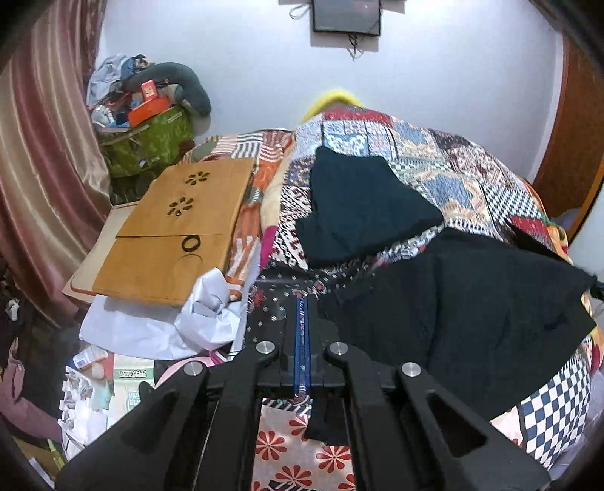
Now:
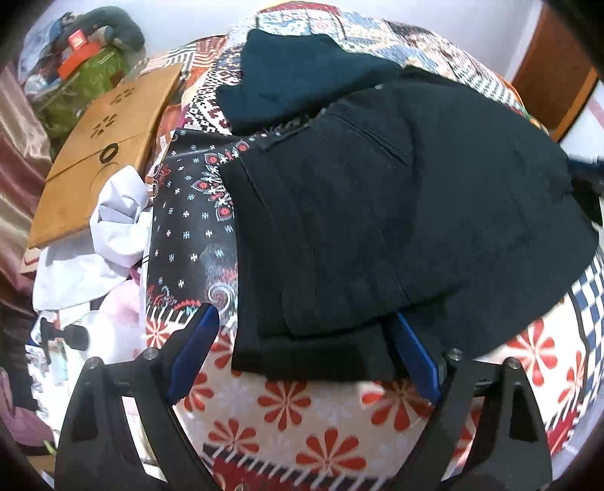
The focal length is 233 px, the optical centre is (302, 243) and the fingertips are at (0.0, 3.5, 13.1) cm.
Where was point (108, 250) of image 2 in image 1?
[195, 336]
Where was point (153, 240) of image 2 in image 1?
[246, 345]
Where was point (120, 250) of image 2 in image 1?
[206, 338]
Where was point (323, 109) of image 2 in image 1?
[378, 254]
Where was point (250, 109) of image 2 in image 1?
[325, 251]
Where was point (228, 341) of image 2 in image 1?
[303, 420]
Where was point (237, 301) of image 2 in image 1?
[312, 398]
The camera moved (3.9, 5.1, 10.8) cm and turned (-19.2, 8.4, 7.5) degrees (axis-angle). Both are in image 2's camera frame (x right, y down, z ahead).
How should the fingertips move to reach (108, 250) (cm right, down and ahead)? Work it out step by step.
In image 1: (195, 336)
Lens distortion: too large to triangulate
Depth by eye ~ 21.1 cm
Right of the camera ~ -23.6 cm
Down from the camera ~ 0.9 cm
Offset = (right, down, depth) - fingertips = (-23.6, 0.9, 21.1) - (0.0, 3.5, 13.1) = (-23.6, -2.6, 8.0) cm
If I closed now, would that point be between the fingertips? no
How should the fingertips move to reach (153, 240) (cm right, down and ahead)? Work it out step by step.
In image 1: (246, 345)
Lens distortion: too large to triangulate
Depth by eye ~ 18.5 cm
Right of the camera ~ -13.9 cm
Down from the camera ~ -0.3 cm
Offset = (right, down, depth) - fingertips = (-13.9, -0.3, 18.5) - (0.0, 3.5, 13.1) = (-13.9, -3.8, 5.4) cm
If I closed now, would that point be between the fingertips? no
